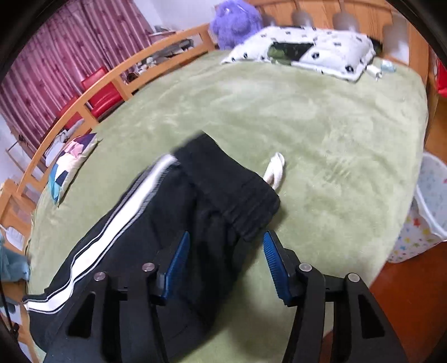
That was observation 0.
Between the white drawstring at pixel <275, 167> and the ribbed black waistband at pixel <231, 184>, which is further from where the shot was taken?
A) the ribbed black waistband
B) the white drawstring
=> B)
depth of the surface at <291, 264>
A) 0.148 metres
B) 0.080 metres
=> B)
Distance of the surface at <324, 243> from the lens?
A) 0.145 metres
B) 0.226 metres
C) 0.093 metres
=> A)
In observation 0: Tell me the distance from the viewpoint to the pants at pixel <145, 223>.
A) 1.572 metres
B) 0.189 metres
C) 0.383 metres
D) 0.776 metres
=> B)
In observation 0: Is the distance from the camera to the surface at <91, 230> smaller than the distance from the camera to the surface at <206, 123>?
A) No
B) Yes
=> B)
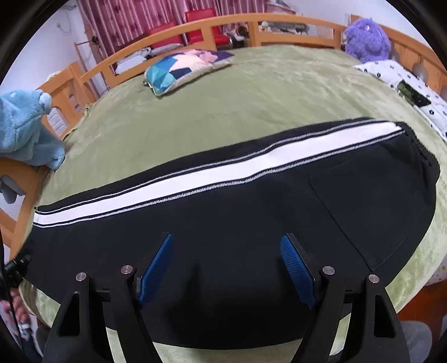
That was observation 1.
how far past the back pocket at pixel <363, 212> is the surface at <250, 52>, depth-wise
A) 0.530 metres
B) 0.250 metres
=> A)
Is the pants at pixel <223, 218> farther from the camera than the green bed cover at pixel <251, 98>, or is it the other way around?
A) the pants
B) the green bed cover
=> B)
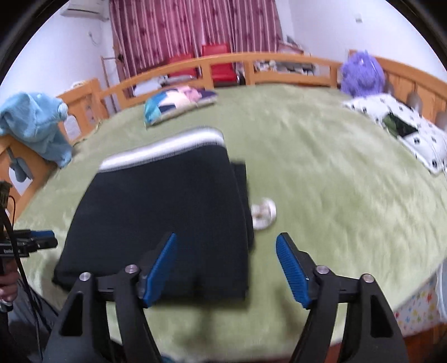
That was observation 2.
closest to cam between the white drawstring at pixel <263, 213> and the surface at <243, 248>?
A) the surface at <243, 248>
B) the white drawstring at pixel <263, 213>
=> A)
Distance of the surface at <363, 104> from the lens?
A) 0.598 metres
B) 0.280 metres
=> A)
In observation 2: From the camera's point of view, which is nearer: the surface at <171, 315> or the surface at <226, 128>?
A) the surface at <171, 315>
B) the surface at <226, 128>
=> A)
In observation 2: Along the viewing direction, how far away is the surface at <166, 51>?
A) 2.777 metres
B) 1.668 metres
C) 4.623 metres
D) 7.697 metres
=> B)
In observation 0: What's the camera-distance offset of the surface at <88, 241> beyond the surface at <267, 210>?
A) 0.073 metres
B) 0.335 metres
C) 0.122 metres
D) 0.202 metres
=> A)
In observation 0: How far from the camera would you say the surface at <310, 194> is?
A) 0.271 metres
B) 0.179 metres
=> B)
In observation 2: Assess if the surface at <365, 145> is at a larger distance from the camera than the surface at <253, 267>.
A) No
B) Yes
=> B)
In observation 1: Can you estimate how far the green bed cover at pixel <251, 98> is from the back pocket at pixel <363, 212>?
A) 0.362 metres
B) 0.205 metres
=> A)
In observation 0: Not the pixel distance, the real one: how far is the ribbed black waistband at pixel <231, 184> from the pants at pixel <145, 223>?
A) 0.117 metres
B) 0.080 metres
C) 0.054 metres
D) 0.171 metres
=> A)
